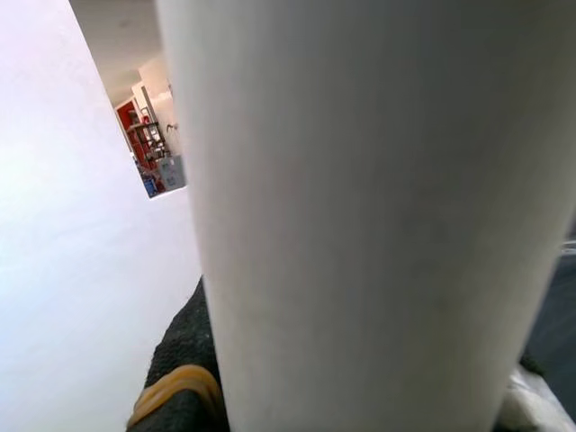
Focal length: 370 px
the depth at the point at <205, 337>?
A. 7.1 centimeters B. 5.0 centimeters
A

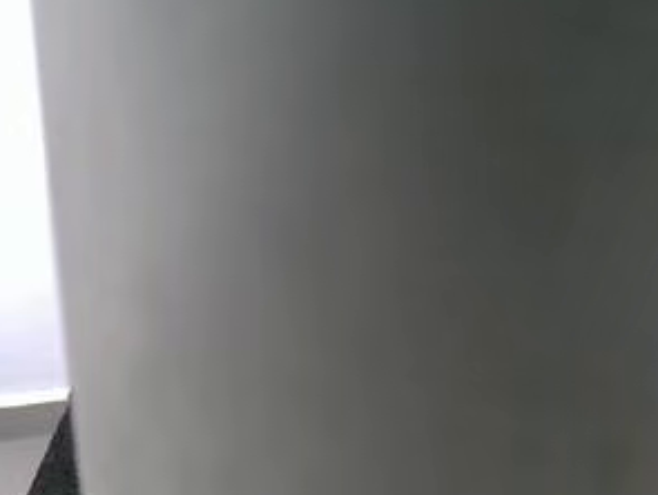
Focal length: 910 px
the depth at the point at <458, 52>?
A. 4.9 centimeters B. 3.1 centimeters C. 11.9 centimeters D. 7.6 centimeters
A

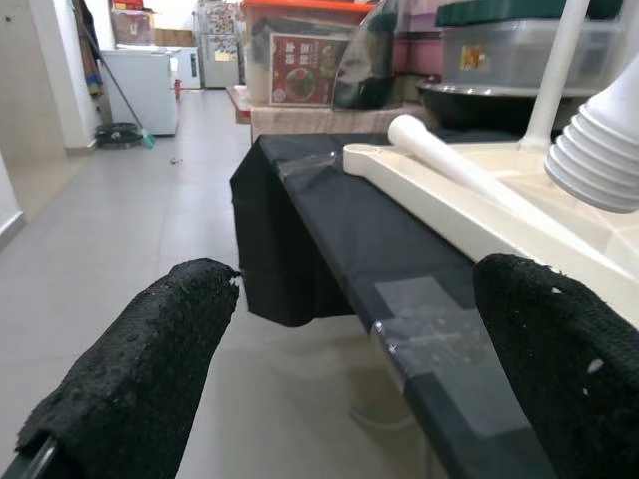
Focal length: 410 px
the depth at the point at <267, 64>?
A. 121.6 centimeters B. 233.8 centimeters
A

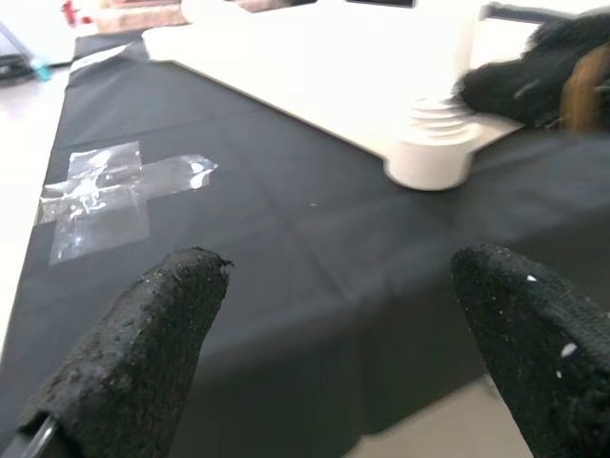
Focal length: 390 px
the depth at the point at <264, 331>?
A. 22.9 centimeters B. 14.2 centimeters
A

